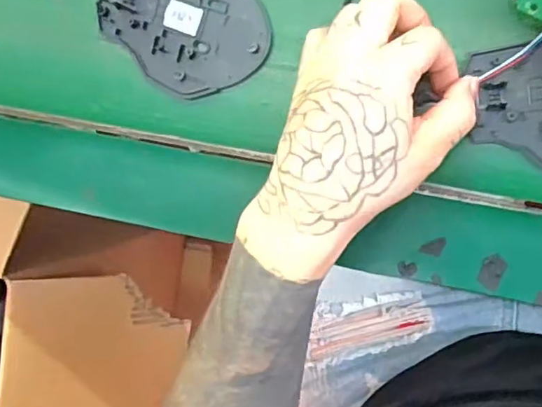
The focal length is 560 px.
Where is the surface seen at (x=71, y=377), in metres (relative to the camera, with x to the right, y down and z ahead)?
(-0.187, 0.167, 0.575)

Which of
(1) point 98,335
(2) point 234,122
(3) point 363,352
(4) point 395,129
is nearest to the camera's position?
(4) point 395,129

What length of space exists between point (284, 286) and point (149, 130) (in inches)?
6.12

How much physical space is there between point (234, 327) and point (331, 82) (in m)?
0.129

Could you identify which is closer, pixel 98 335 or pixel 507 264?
pixel 507 264

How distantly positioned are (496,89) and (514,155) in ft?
0.127

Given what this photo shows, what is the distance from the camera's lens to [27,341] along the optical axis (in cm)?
53.9

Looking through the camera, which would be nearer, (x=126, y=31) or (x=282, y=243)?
(x=282, y=243)

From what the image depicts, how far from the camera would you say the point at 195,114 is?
352mm

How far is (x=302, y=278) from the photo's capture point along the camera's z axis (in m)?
0.264

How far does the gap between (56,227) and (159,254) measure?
141mm

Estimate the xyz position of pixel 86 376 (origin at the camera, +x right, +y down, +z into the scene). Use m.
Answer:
(-0.175, 0.168, 0.582)

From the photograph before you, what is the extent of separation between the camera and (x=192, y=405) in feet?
0.988

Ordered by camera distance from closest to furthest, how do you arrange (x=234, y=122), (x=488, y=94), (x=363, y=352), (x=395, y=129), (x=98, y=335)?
(x=395, y=129), (x=488, y=94), (x=234, y=122), (x=363, y=352), (x=98, y=335)

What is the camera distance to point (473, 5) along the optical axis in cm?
29.4

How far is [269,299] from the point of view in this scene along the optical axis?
27.0 cm

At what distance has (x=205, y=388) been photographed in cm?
29.7

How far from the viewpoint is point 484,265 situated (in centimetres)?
29.8

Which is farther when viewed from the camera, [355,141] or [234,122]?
[234,122]

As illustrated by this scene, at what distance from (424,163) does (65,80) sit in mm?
244

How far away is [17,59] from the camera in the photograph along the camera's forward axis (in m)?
0.388

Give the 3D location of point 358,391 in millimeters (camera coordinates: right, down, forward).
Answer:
(75, 158, 466)

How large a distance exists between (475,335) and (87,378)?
0.377 metres
